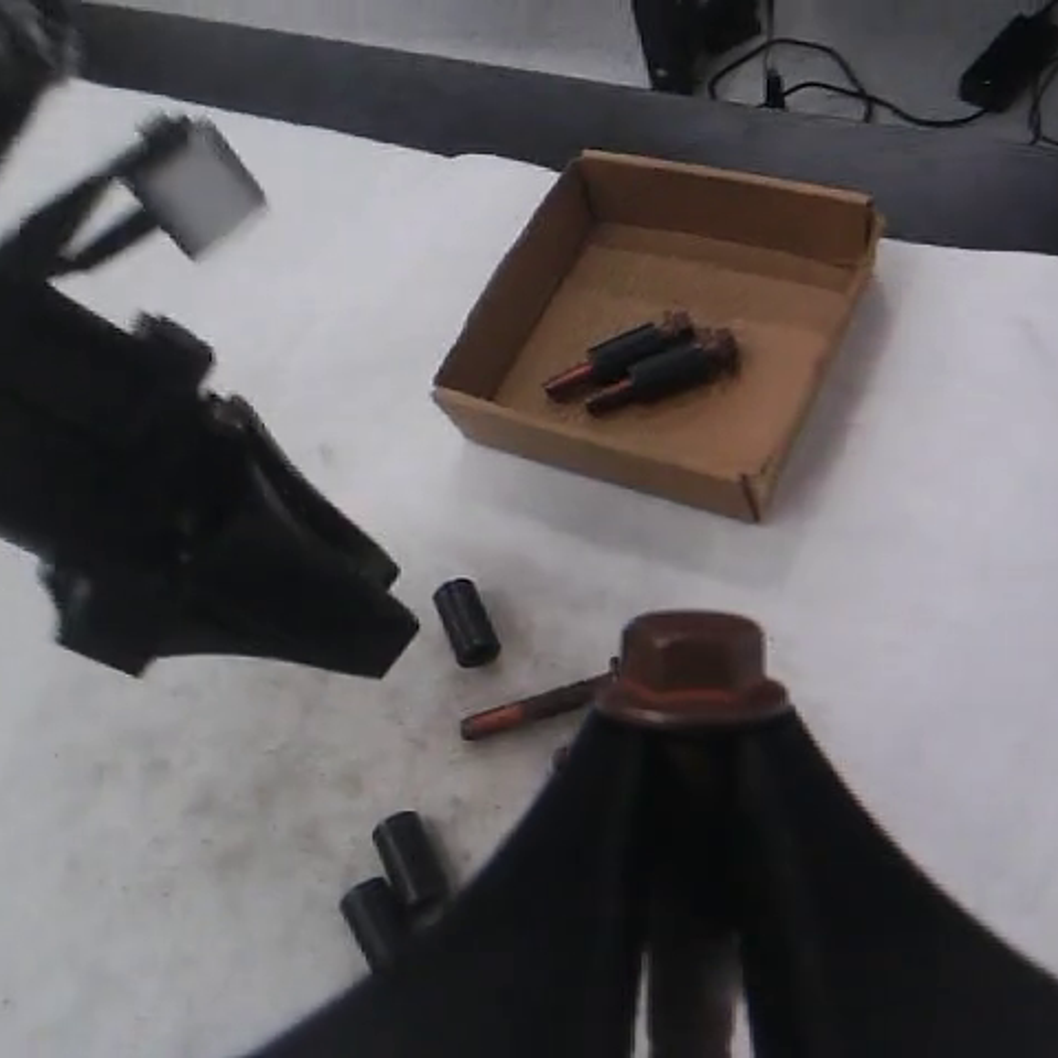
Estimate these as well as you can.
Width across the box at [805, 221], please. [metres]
0.163 m
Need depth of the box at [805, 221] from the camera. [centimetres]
50.8 cm
